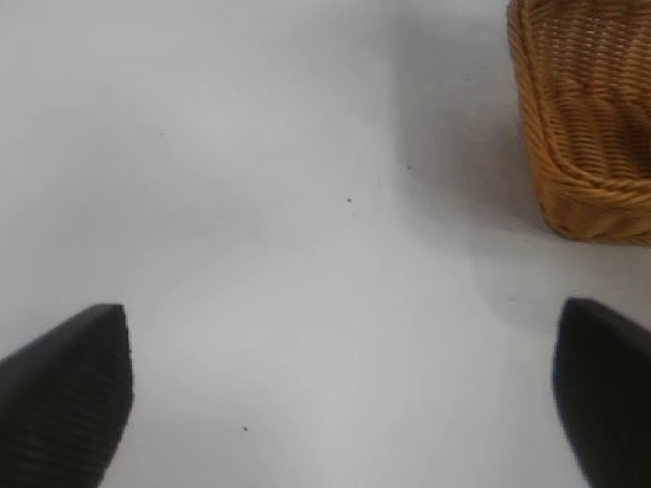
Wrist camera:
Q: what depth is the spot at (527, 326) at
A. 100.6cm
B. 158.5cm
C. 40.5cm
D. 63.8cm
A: C
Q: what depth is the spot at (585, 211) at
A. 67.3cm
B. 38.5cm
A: B
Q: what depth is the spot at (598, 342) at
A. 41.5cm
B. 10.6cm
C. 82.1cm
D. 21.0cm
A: B
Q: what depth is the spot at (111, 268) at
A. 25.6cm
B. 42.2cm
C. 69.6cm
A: B
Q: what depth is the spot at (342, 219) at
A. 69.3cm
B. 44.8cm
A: B
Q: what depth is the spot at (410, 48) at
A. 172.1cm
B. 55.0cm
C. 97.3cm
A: B
